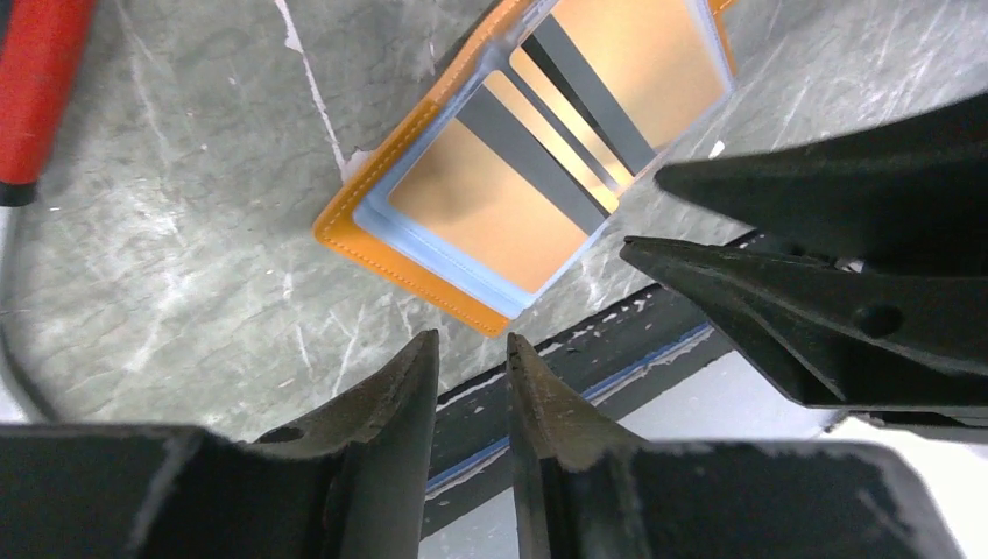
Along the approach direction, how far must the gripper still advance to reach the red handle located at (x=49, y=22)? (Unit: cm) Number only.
1.9
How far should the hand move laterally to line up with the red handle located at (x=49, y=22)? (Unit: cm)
8.0 left
